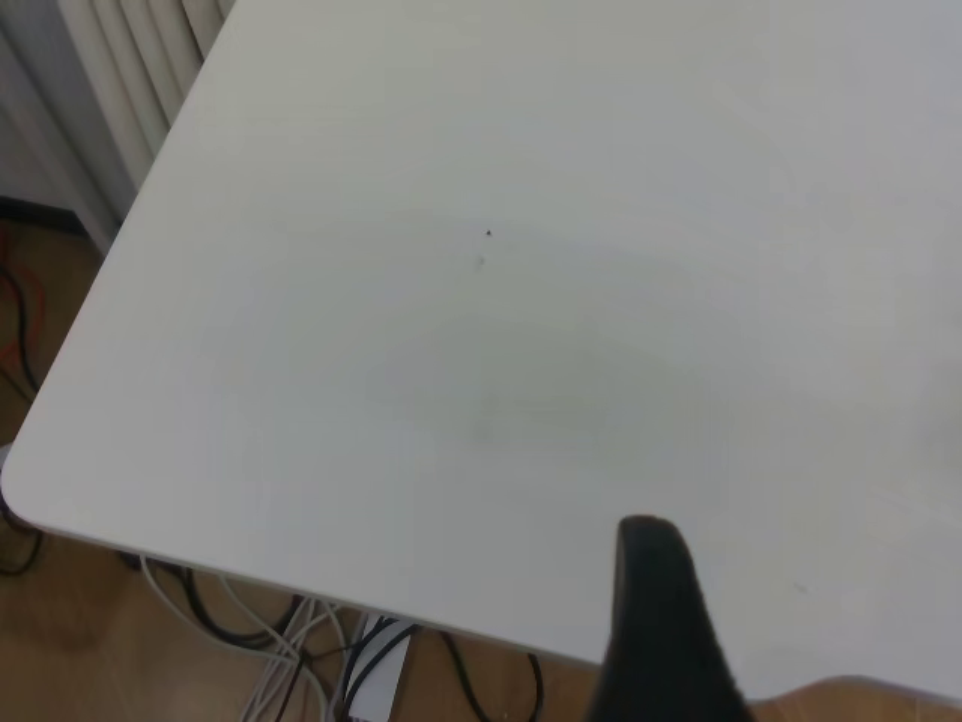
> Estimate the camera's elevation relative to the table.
~471 millimeters
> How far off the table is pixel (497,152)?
~0 millimeters
